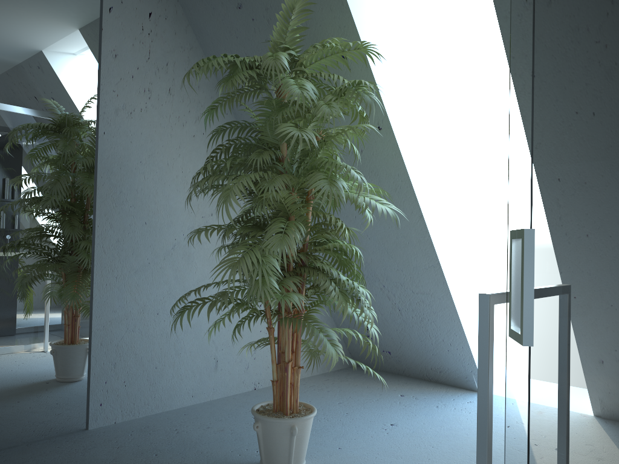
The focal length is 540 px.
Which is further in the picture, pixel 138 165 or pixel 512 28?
pixel 138 165

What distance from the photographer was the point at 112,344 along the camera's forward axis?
285cm

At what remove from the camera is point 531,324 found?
2.24 feet

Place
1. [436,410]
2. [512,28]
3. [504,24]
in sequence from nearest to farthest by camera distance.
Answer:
[512,28]
[504,24]
[436,410]

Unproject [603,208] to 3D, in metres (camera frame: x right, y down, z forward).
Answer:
(0.39, -0.03, 0.71)

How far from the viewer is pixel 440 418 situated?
10.1 ft

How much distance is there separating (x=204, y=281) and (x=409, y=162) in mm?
1422

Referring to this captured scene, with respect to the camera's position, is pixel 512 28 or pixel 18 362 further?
pixel 18 362

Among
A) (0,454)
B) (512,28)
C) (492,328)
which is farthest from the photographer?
(0,454)

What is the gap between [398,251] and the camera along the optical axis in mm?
3327

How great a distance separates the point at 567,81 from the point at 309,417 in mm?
1840

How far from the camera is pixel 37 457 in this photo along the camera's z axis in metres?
2.39

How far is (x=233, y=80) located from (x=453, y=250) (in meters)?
1.83

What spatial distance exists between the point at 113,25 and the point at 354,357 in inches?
116

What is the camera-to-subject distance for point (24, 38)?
8.34ft

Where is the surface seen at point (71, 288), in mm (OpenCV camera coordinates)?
(-1204, 285, 2706)

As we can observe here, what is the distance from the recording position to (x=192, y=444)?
258cm

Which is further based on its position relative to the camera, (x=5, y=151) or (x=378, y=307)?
(x=378, y=307)

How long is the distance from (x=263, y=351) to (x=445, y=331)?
48.0 inches

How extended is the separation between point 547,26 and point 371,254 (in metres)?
2.79

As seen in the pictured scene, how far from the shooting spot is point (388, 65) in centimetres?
279

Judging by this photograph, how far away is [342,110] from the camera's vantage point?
2.27m

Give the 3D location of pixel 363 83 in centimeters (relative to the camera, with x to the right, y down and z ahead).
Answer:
(20, -54, 195)
